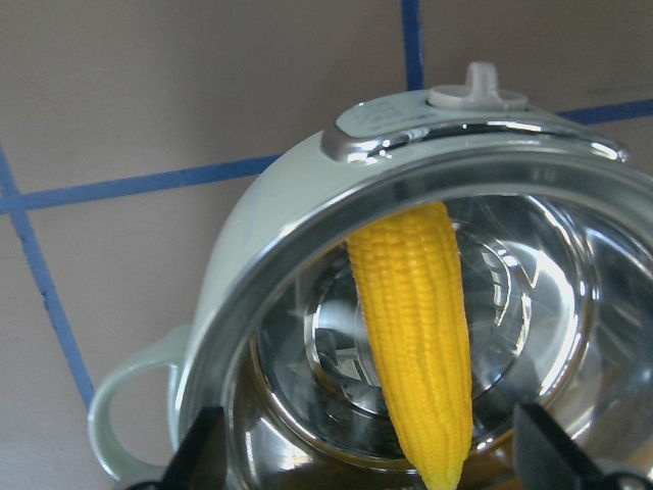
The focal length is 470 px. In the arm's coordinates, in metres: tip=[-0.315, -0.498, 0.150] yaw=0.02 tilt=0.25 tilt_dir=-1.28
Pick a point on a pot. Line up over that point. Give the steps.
Pot: at (517, 191)
Where the gripper would land: (332, 259)
Offset right in the image ≈ 0.053 m
Offset up in the image ≈ 0.072 m
Image right, in the arm's axes = (cos(yaw), sin(yaw)) = (cos(0.02), sin(0.02)) = (1.000, 0.020)
Image up, in the arm's axes = (-sin(yaw), cos(yaw)) = (-0.020, 1.000)
Move = offset right × image right + offset up × image up = 0.053 × (1.000, 0.020) + 0.072 × (-0.020, 1.000) = (0.052, 0.073) m
Target = tip + move = (-0.315, -0.498) + (0.052, 0.073) = (-0.263, -0.425) m
Length of the move = √(0.052² + 0.073²) = 0.090 m
Lined up already (within 0.02 m)? 0.090 ≥ 0.02, so no
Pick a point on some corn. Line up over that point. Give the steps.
Corn: at (404, 260)
Where the gripper would land: (332, 259)
Offset right in the image ≈ 0.024 m
Offset up in the image ≈ 0.036 m
Image right, in the arm's axes = (cos(yaw), sin(yaw)) = (cos(0.02), sin(0.02)) = (1.000, 0.020)
Image up, in the arm's axes = (-sin(yaw), cos(yaw)) = (-0.020, 1.000)
Move = offset right × image right + offset up × image up = 0.024 × (1.000, 0.020) + 0.036 × (-0.020, 1.000) = (0.023, 0.036) m
Target = tip + move = (-0.315, -0.498) + (0.023, 0.036) = (-0.292, -0.462) m
Length of the move = √(0.023² + 0.036²) = 0.043 m
Lined up already (within 0.02 m)? 0.043 ≥ 0.02, so no
